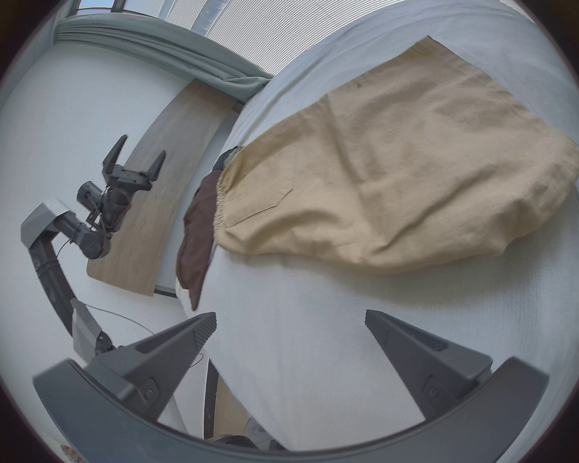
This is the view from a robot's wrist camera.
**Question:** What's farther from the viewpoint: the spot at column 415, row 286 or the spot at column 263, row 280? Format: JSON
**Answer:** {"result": "spot at column 263, row 280"}

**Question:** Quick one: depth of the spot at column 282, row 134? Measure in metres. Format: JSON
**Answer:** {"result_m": 0.241}

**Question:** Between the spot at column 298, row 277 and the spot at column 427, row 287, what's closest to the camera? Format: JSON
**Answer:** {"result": "spot at column 427, row 287"}

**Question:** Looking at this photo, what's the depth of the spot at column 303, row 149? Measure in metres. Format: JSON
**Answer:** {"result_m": 0.205}

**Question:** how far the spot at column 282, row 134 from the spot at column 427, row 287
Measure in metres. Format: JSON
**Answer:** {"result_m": 0.272}

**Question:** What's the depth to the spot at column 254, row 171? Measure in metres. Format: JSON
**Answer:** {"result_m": 0.279}

